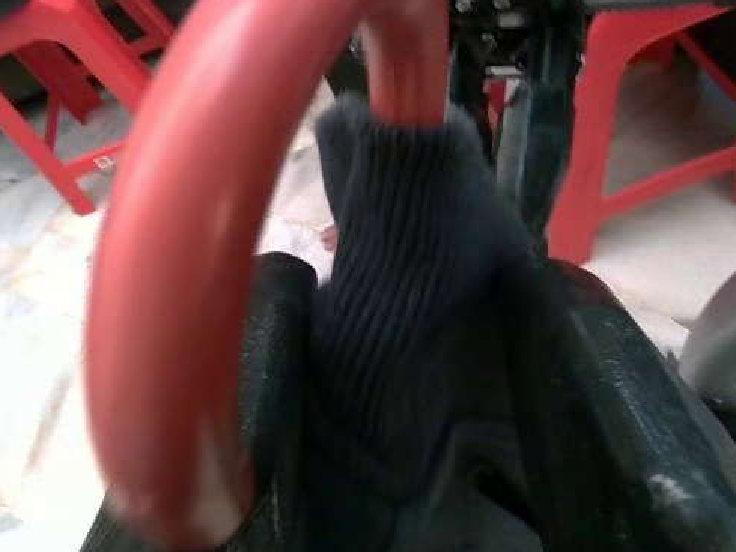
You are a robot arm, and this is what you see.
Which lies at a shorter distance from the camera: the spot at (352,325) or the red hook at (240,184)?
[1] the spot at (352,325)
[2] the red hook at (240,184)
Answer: 2
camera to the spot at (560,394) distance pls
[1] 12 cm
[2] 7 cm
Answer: 2
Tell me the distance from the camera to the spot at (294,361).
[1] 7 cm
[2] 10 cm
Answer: 1
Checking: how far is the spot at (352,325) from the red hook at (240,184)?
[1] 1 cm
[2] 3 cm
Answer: 2
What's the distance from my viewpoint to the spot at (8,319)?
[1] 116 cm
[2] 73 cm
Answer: 1
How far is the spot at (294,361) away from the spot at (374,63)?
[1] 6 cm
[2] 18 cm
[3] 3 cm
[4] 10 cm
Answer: 3
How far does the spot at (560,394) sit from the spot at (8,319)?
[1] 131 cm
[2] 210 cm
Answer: 1
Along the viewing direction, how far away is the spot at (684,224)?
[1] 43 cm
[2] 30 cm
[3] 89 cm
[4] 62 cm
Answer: 3
